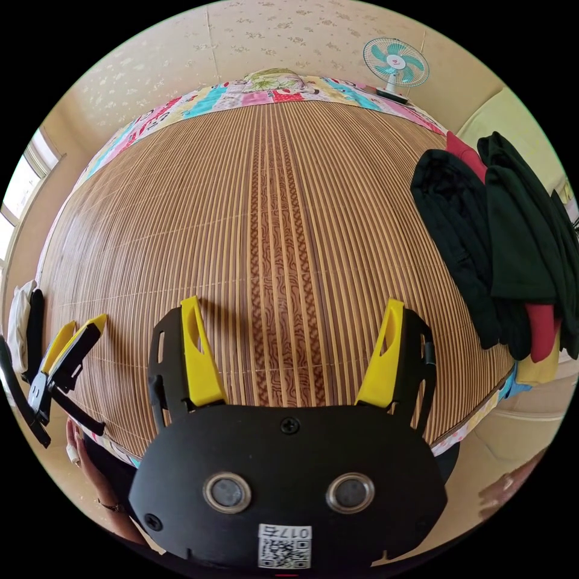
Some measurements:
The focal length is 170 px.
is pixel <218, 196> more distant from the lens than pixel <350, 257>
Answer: yes
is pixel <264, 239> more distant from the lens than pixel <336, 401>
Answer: yes
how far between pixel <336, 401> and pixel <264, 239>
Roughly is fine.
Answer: approx. 6 inches
